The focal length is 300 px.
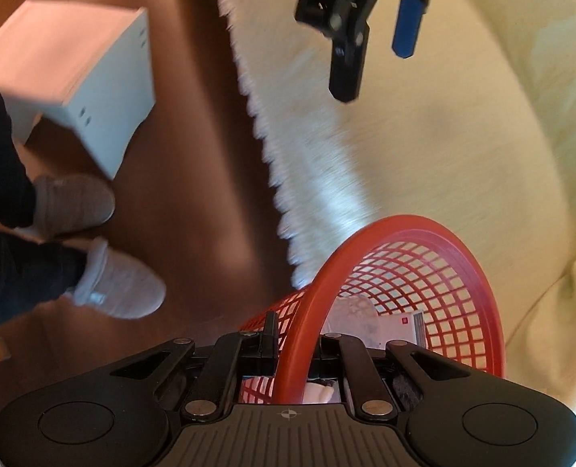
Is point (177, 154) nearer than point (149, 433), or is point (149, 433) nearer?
point (149, 433)

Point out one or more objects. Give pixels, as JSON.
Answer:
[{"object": "red mesh basket", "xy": [409, 276]}]

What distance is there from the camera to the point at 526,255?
315mm

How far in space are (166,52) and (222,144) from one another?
303 millimetres

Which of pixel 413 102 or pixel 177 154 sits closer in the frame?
pixel 413 102

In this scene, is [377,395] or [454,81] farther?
[454,81]

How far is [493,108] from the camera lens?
0.354 metres

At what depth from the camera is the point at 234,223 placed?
23.39 inches

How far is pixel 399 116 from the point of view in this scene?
0.365 metres

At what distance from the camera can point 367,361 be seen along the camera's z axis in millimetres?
77

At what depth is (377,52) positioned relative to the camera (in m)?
0.366

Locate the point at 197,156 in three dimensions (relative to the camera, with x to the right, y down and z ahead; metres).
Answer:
(-0.186, -0.160, 0.590)

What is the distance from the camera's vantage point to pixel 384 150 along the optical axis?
38.7 centimetres

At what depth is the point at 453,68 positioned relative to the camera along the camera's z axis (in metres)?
0.350

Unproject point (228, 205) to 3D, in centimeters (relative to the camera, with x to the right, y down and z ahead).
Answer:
(-11.8, -5.6, 59.4)

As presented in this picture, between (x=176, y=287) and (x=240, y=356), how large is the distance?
510 mm

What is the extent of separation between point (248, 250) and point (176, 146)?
0.266 m

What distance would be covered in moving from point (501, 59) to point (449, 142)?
334 millimetres
